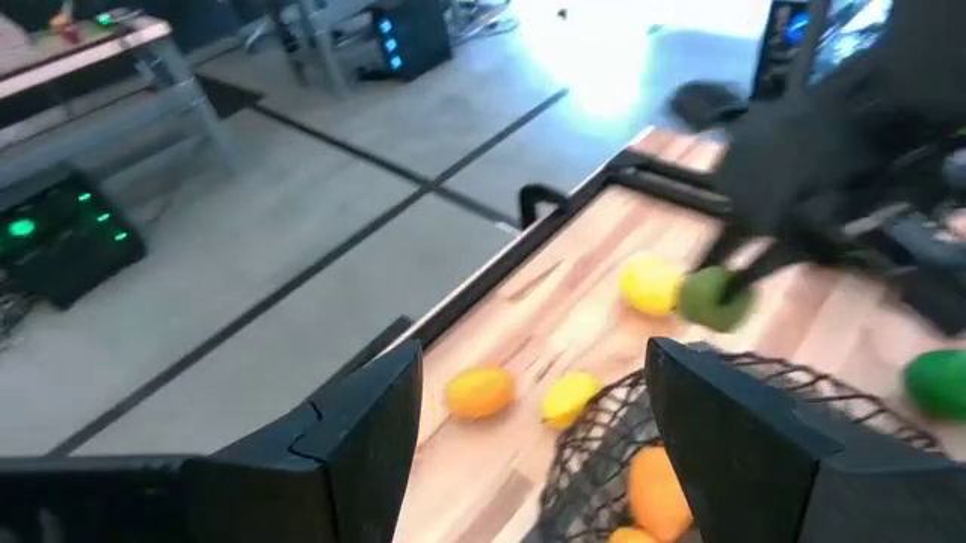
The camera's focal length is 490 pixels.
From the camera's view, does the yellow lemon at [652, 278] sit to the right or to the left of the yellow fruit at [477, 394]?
Right
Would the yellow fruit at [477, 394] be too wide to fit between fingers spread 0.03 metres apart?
Yes
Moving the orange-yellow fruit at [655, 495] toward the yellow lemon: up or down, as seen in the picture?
Up
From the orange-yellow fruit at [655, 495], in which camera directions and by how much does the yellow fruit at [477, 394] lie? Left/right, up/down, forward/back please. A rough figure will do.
Left: 0.15 metres, up: 0.06 metres and forward: 0.12 metres
